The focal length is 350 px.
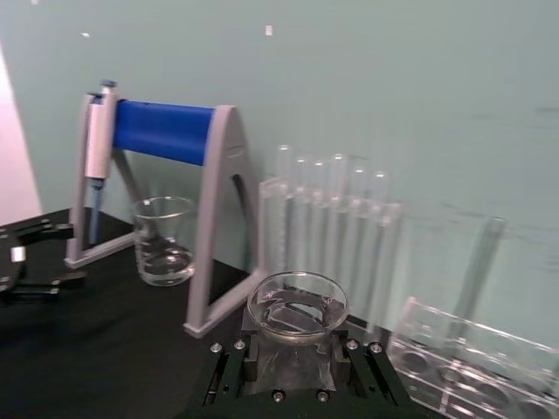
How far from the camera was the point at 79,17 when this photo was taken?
0.632 meters

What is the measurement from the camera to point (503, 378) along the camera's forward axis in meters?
0.362

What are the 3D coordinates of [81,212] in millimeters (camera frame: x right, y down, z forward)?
(-312, 4, 545)

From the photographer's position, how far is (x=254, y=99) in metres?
0.466

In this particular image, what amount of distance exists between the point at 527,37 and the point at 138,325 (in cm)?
50.9

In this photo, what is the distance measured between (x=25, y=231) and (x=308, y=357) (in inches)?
14.83

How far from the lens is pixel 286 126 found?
44.8cm

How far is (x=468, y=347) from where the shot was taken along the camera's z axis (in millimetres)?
380

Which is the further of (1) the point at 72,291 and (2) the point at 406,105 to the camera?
(1) the point at 72,291

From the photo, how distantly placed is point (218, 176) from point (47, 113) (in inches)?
26.25

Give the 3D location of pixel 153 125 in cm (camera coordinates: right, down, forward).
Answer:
(-16.2, -11.1, 44.9)

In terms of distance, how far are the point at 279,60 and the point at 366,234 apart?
0.787 feet

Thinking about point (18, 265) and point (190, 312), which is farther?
point (190, 312)

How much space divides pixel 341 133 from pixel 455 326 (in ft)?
0.840

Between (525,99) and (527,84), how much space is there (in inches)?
0.51

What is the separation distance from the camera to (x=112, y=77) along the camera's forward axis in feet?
2.071

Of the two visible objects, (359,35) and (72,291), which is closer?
(359,35)

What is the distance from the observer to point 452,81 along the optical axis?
32.6cm

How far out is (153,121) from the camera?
17.67 inches

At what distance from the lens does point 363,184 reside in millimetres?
356

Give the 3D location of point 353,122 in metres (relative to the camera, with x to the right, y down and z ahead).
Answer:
(0.088, -0.100, 0.395)
